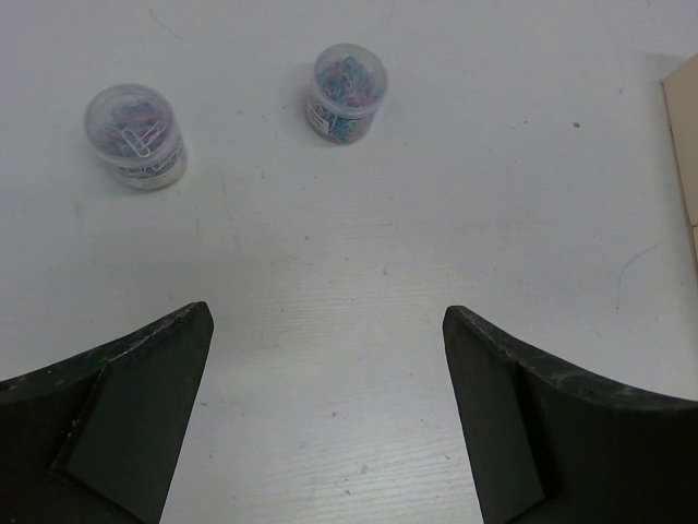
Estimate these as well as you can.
point (675, 333) or point (638, 60) nearer to camera
Reply in plain English.
=> Point (675, 333).
Can you tell how far point (579, 385) is from the camera in cm? Reply in plain English.
=> It's 7.8 cm away.
For this image, determine the depth of point (665, 206). Report lengths in cm. Reply in plain English.
=> That's 41.6 cm.
What depth does the camera see point (195, 58) at in cm? Reply in plain English.
=> Looks like 36.4 cm.
What depth would a depth sensor at the camera report for point (21, 124) in cm? Reply in plain English.
=> Roughly 32.6 cm from the viewpoint.
